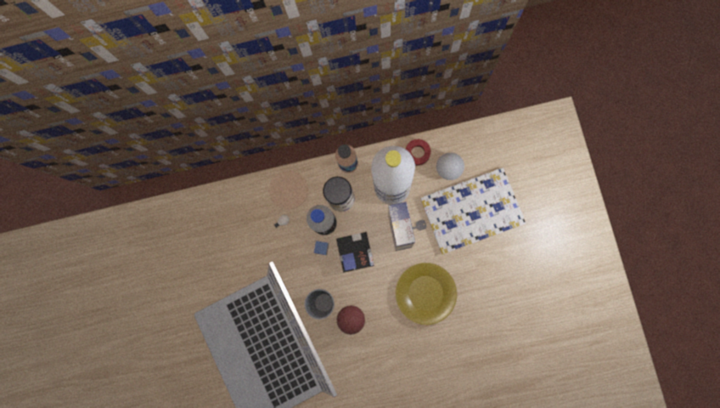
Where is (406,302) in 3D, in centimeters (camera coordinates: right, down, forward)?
(10.9, 23.1, 129.6)

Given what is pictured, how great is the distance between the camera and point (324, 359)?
1.29 m

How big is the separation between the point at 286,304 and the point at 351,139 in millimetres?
1266

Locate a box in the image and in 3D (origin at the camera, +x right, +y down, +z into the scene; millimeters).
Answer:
(401, 226), at (85, 47, 1142)

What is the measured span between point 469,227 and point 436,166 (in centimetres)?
16.5

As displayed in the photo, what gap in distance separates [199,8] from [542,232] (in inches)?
36.64

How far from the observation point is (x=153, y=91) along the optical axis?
60.51 inches

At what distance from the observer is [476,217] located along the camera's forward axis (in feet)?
4.30

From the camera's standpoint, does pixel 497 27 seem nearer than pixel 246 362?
No

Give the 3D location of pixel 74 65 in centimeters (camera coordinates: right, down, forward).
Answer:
(-67.8, -32.7, 130.6)

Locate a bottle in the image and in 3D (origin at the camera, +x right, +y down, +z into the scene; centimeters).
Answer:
[322,220], at (-8.2, 3.6, 119.9)

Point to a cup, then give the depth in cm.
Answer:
(319, 303), 131.1 cm

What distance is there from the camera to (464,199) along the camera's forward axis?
1.32 metres

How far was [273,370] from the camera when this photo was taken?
1286mm

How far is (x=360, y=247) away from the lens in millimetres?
1301

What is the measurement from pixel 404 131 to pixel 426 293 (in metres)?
1.15

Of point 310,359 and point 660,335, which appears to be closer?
point 310,359

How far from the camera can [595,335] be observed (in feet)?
4.18

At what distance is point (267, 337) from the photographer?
4.257 ft
